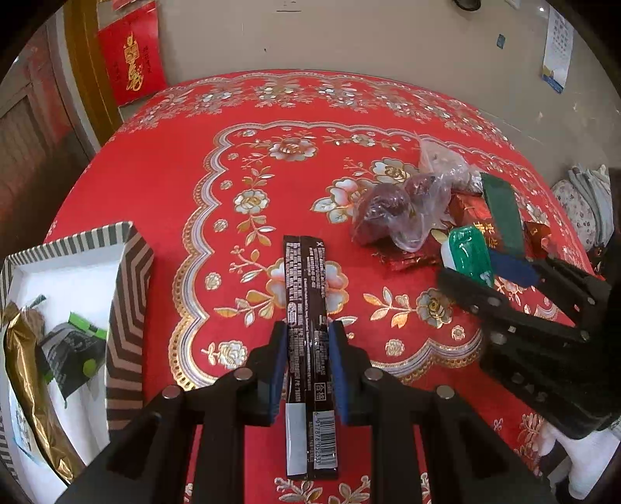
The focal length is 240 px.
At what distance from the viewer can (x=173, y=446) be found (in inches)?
1.74

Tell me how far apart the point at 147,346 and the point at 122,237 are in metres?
0.072

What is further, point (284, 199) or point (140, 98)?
point (140, 98)

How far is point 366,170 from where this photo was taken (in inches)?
8.17

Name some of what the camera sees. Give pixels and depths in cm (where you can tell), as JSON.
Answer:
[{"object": "bagged dark fruits", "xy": [387, 208], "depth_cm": 12.2}, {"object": "gold packet", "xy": [26, 371]}, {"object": "dark chocolate bar", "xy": [306, 305], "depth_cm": 12.7}, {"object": "striped box", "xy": [130, 295], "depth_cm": 10.8}]

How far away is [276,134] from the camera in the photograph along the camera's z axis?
0.229 m

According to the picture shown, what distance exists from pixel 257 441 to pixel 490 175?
0.293m

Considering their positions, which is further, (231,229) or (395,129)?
(395,129)

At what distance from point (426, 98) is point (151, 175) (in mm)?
542

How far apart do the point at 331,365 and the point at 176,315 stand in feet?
0.315

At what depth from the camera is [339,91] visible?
32.6cm

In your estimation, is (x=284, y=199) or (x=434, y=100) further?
(x=434, y=100)

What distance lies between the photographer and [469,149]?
0.273 metres

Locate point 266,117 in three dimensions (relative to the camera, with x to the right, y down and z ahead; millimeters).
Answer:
(-50, -187, 253)

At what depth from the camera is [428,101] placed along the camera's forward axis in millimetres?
367

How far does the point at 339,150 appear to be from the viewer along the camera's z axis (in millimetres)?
220

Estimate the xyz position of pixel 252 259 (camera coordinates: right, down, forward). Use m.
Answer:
(-0.035, -0.005, 0.151)

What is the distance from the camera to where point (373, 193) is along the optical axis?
131 millimetres
